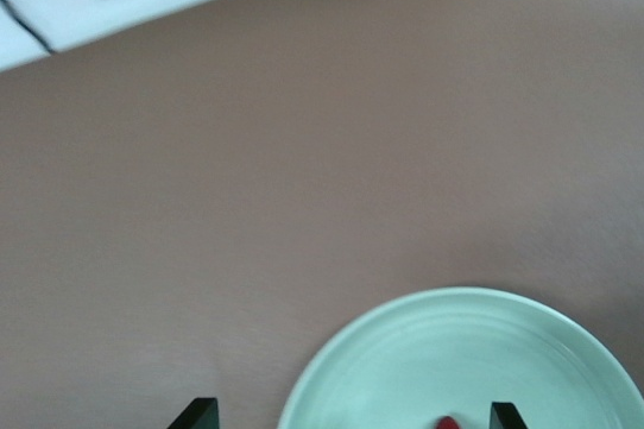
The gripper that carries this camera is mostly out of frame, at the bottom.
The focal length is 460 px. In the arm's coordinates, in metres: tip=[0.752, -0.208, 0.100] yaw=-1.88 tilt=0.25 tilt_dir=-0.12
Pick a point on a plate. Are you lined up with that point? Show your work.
Plate: at (358, 380)
Where the gripper would land: (374, 389)
Offset right in the image ≈ -0.009 m
Offset up in the image ≈ 0.005 m
Image right, in the arm's axes = (cos(yaw), sin(yaw)) = (cos(-1.88), sin(-1.88)) = (-0.304, -0.953)
Image up, in the arm's axes = (-sin(yaw), cos(yaw)) = (0.953, -0.304)
Move = offset right * image right + offset up * image up = -0.009 * (-0.304, -0.953) + 0.005 * (0.953, -0.304) = (0.008, 0.007) m
New position = tip + move = (0.752, -0.208) + (0.008, 0.007) = (0.760, -0.201) m
Distance to move = sqrt(0.008^2 + 0.007^2) = 0.011 m
Lined up (within 0.02 m)? 0.011 < 0.02, so yes
